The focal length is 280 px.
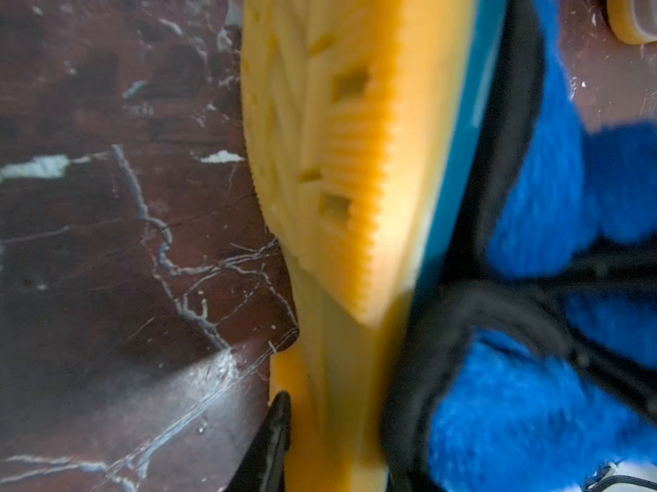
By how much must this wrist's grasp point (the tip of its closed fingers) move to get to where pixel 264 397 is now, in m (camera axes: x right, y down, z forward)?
(-0.031, 0.016, 0.033)

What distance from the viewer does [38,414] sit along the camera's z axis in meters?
0.092

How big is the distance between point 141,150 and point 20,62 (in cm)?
3.3

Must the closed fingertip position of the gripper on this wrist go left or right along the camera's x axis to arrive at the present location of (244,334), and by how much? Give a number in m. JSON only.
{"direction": "left", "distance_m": 0.037}

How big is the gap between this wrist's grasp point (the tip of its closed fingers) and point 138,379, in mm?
72

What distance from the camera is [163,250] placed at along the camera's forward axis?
0.100 meters

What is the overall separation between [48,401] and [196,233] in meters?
0.070

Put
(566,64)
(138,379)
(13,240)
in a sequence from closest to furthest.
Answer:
(13,240), (138,379), (566,64)

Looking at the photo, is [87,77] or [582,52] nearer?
[87,77]

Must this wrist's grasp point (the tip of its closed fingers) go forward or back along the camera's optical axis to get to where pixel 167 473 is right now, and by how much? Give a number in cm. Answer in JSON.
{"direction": "forward", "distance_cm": 1.9}

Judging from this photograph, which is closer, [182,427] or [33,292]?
[33,292]

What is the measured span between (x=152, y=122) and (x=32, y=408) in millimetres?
96

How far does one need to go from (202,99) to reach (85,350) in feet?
0.296

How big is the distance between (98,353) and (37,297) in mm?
25

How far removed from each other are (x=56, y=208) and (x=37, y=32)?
0.150 feet

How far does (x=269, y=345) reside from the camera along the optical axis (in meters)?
0.125

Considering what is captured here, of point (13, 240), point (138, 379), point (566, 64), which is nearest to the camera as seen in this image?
point (13, 240)

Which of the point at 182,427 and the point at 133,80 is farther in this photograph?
the point at 182,427

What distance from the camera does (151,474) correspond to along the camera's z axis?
11.1cm

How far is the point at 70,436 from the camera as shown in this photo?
97 millimetres

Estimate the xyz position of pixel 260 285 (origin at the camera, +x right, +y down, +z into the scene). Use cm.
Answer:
(-2.9, 1.6, 11.8)

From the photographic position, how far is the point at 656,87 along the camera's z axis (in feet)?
0.862

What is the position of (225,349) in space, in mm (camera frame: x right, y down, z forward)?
(-43, 41, 116)

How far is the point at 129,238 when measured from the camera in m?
0.095

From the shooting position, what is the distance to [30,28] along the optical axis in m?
0.077

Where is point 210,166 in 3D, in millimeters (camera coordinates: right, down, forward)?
(-43, -28, 102)

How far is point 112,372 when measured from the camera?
99mm
